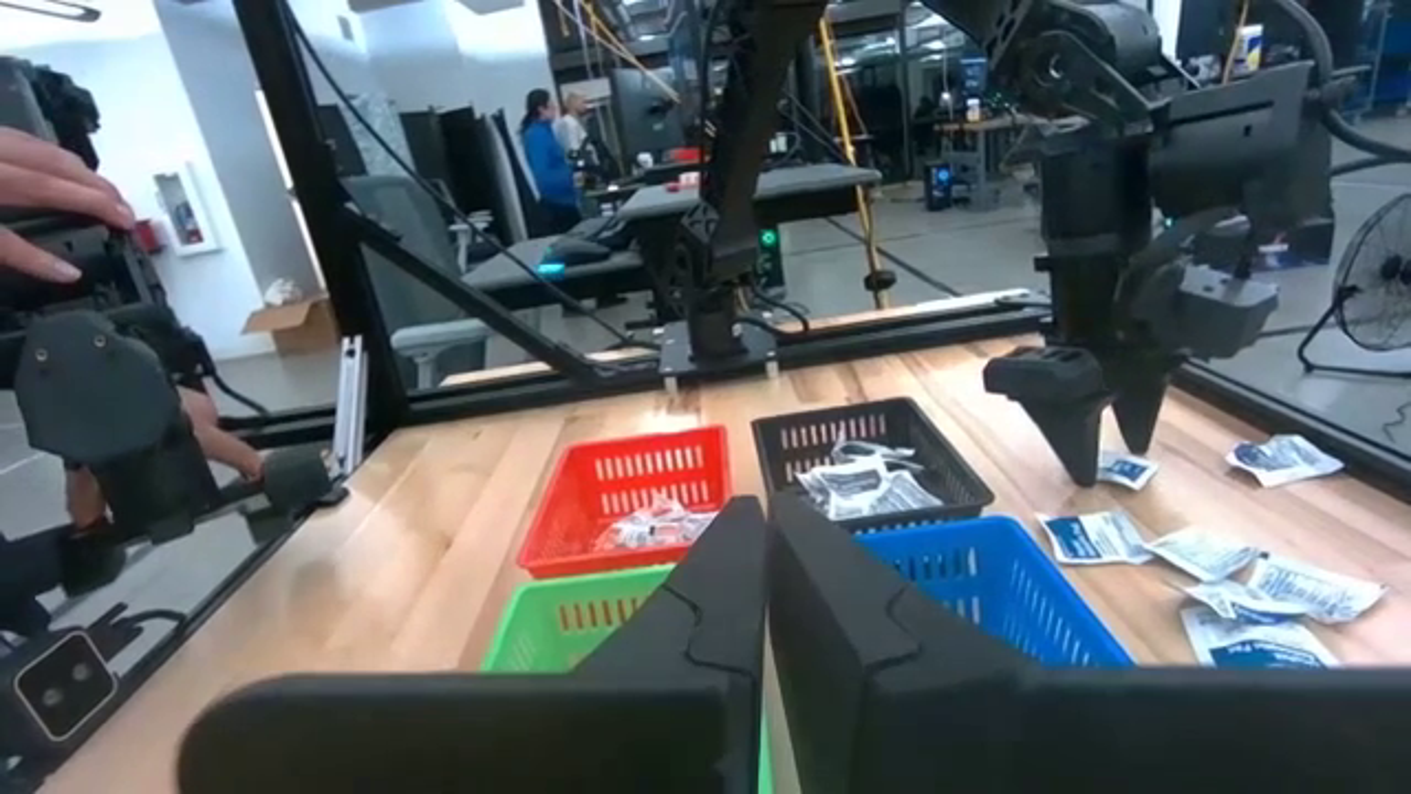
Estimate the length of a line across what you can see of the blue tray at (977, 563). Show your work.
Physical span: about 10.0 cm
Opposite edges: (924, 527), (1129, 658)
Span in pixels = sqrt((1129 - 924)^2 + (658 - 527)^2) = 243 px
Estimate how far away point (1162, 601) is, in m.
0.35
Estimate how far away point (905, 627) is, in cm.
6.5
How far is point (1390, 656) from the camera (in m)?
0.29
